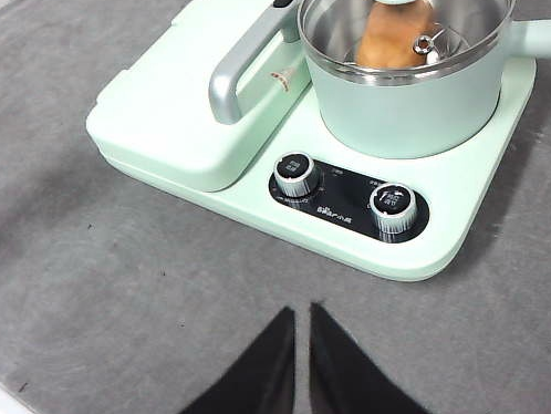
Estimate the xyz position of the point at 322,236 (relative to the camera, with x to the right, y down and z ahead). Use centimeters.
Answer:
(3.6, 2.2, 37.5)

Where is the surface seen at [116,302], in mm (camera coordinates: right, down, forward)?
(-141, 85, 455)

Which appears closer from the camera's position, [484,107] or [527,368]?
[527,368]

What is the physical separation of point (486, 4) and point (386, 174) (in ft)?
0.479

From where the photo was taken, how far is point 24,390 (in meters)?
0.427

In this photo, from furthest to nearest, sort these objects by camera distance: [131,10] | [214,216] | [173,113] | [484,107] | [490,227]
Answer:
[131,10], [214,216], [173,113], [490,227], [484,107]

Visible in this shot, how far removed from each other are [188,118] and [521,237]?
295 mm

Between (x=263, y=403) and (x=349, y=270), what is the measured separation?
0.341 m

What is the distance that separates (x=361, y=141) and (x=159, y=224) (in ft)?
0.711

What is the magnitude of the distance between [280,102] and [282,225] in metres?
0.120

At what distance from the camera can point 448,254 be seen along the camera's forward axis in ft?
1.133

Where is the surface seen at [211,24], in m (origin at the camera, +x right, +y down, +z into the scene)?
(-0.065, -0.187, 0.515)

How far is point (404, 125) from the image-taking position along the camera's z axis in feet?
1.202

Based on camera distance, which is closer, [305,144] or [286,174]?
[286,174]

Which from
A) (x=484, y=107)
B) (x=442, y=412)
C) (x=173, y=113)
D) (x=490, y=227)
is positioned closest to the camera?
(x=442, y=412)

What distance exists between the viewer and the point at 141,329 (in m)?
0.432

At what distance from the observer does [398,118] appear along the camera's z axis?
0.362 meters

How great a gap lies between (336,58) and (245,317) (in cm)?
22.5

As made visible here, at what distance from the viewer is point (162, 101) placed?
463mm

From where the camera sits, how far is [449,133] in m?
0.375

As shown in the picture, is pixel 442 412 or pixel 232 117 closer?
pixel 442 412

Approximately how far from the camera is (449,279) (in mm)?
388

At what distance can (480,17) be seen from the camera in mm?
372
